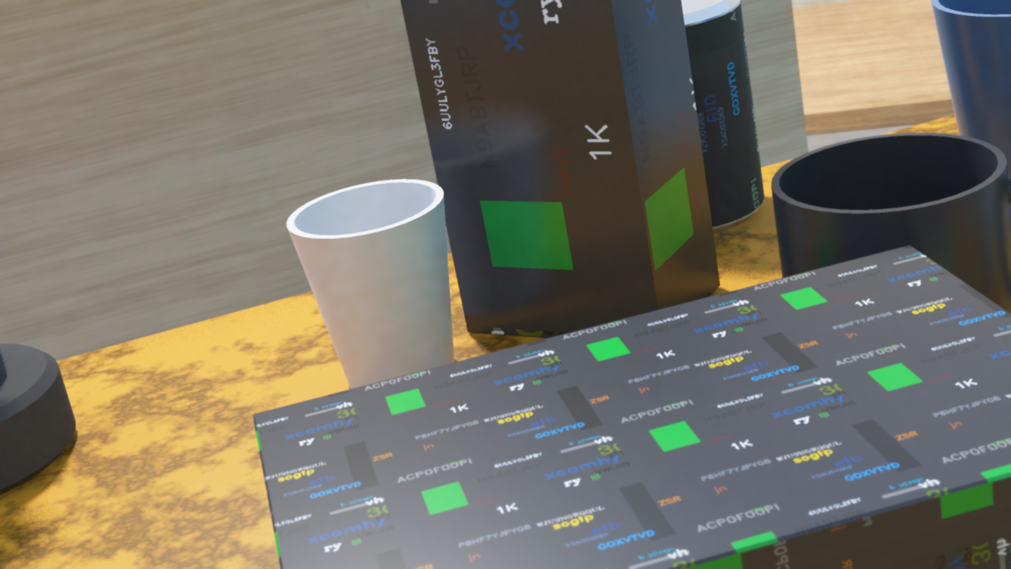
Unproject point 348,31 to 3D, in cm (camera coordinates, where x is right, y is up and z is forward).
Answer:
(-10.3, 16.7, 105.1)

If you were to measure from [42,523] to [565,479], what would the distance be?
10.66 inches

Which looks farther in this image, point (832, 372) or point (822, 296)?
point (822, 296)

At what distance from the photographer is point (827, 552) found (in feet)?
1.304

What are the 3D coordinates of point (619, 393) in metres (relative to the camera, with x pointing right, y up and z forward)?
(0.035, -0.033, 0.482)

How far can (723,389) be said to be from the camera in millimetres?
472

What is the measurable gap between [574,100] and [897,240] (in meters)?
0.148

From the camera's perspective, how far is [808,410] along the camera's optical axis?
451 millimetres

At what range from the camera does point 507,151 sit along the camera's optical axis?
0.669 meters

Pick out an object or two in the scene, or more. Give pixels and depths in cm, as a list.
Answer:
- cup [380, 276]: 64.3 cm

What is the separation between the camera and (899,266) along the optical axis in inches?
20.96

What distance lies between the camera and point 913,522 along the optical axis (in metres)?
0.400

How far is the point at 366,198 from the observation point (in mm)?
693

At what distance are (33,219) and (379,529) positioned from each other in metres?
0.664

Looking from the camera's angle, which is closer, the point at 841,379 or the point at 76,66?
the point at 841,379

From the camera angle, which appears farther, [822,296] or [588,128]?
[588,128]

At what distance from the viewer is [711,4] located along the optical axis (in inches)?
29.42

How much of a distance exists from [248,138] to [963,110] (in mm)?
514
